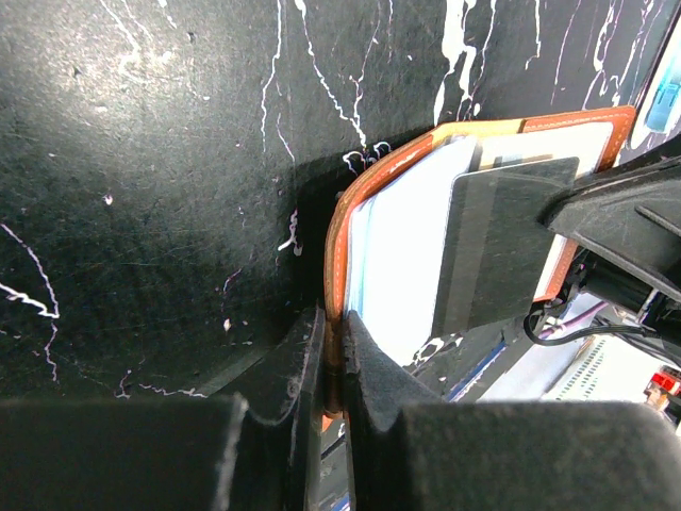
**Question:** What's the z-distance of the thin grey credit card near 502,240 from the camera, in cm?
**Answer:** 18.9 cm.

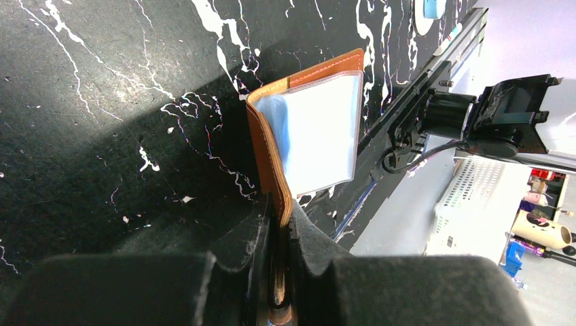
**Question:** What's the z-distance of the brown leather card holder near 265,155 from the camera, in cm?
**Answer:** 14.4 cm.

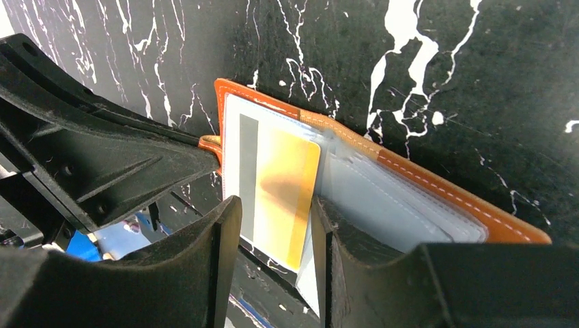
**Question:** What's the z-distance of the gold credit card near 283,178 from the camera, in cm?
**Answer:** 15.0 cm.

